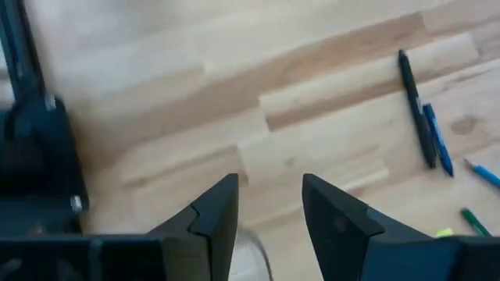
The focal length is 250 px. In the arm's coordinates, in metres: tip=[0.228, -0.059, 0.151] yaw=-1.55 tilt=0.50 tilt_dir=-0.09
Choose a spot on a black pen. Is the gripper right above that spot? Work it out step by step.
Black pen: pixel (407, 75)
Where the gripper would land: (252, 183)
Error right in the picture ~ 0.182 m
Error up in the picture ~ 0.124 m
Picture right, in the arm's axes = (cos(yaw), sin(yaw)) = (cos(-1.55), sin(-1.55)) = (0.021, -1.000)
Picture up, in the arm's axes = (-sin(yaw), cos(yaw)) = (1.000, 0.021)
Move = error right * picture right + error up * picture up = 0.182 * (0.021, -1.000) + 0.124 * (1.000, 0.021) = (0.128, -0.179) m
New position = tip + move = (0.228, -0.059) + (0.128, -0.179) = (0.356, -0.238) m
Distance to move = sqrt(0.128**2 + (-0.179)**2) = 0.220 m
Lined up (within 0.02 m)? 0.220 >= 0.02, so no
